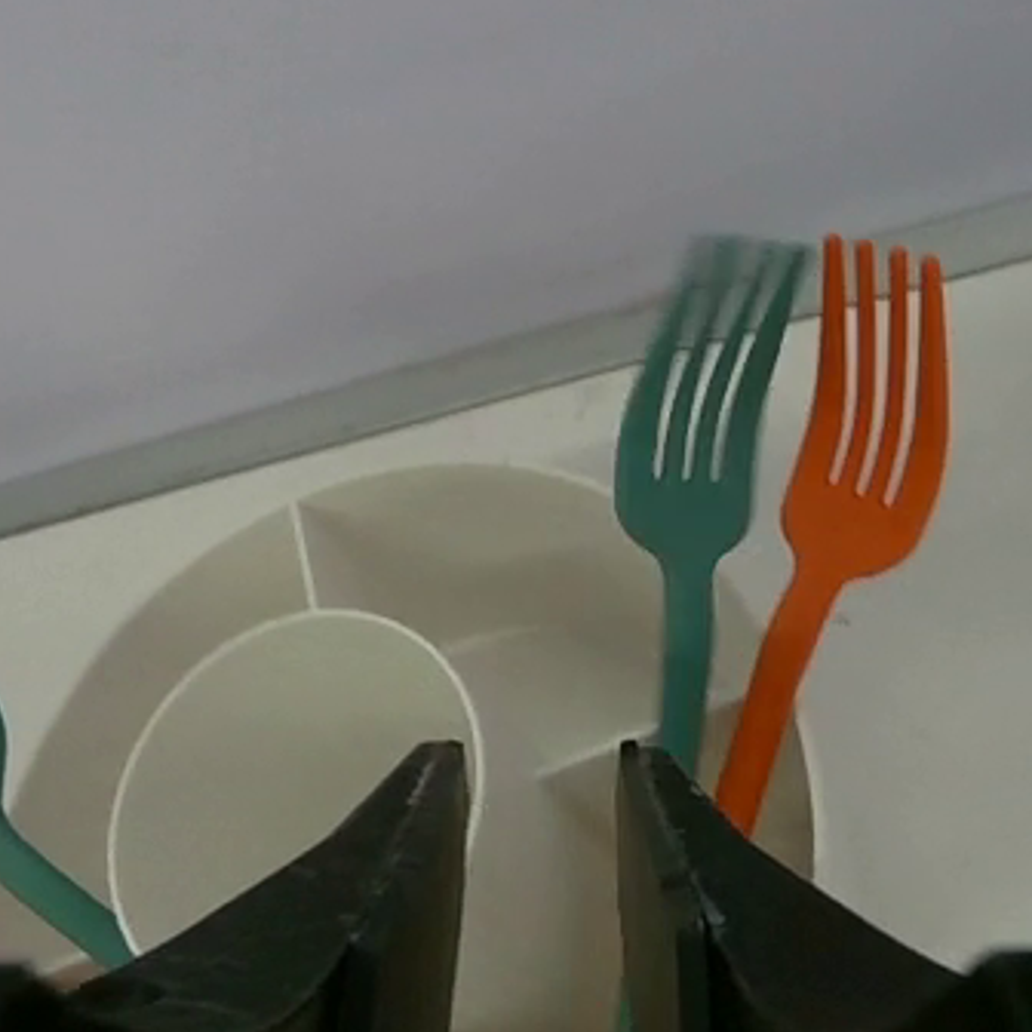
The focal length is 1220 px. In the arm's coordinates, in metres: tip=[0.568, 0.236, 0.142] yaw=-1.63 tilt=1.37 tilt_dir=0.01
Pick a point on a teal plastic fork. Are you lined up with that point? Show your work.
Teal plastic fork: pixel (686, 446)
Where the gripper would land if lowered vertically: (741, 987)
Gap right in the picture: about 0.019 m (as if seen from straight overhead; perspective puts the point's pixel left of the landing spot)
Gap up in the picture: about 0.053 m
Picture right, in the arm's axes = (cos(yaw), sin(yaw)) = (cos(-1.63), sin(-1.63)) = (-0.059, -0.998)
Picture up, in the arm's axes = (-sin(yaw), cos(yaw)) = (0.998, -0.059)
Move = gap right * picture right + gap up * picture up = 0.019 * (-0.059, -0.998) + 0.053 * (0.998, -0.059) = (0.052, -0.022) m
New position = tip + move = (0.568, 0.236) + (0.052, -0.022) = (0.620, 0.214) m
Distance to move = sqrt(0.052^2 + (-0.022)^2) = 0.056 m
Lined up (within 0.02 m)? 0.056 >= 0.02, so no
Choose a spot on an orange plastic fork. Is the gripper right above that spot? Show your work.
Orange plastic fork: pixel (858, 514)
Where the gripper would land if lowered vertically: (741, 987)
Gap right in the picture: about 0.042 m
Gap up in the picture: about 0.043 m
Picture right, in the arm's axes = (cos(yaw), sin(yaw)) = (cos(-1.63), sin(-1.63)) = (-0.059, -0.998)
Picture up, in the arm's axes = (-sin(yaw), cos(yaw)) = (0.998, -0.059)
Move = gap right * picture right + gap up * picture up = 0.042 * (-0.059, -0.998) + 0.043 * (0.998, -0.059) = (0.040, -0.044) m
New position = tip + move = (0.568, 0.236) + (0.040, -0.044) = (0.608, 0.192) m
Distance to move = sqrt(0.040^2 + (-0.044)^2) = 0.059 m
Lined up (within 0.02 m)? 0.059 >= 0.02, so no
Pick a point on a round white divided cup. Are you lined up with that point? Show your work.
Round white divided cup: pixel (296, 714)
Where the gripper would land if lowered vertically: (741, 987)
Gap right in the picture: about -0.051 m
Gap up in the picture: about 0.026 m
Picture right, in the arm's axes = (cos(yaw), sin(yaw)) = (cos(-1.63), sin(-1.63)) = (-0.059, -0.998)
Picture up, in the arm's axes = (-sin(yaw), cos(yaw)) = (0.998, -0.059)
Move = gap right * picture right + gap up * picture up = -0.051 * (-0.059, -0.998) + 0.026 * (0.998, -0.059) = (0.029, 0.049) m
New position = tip + move = (0.568, 0.236) + (0.029, 0.049) = (0.597, 0.285) m
Distance to move = sqrt(0.029^2 + 0.049^2) = 0.057 m
Lined up (within 0.02 m)? 0.057 >= 0.02, so no
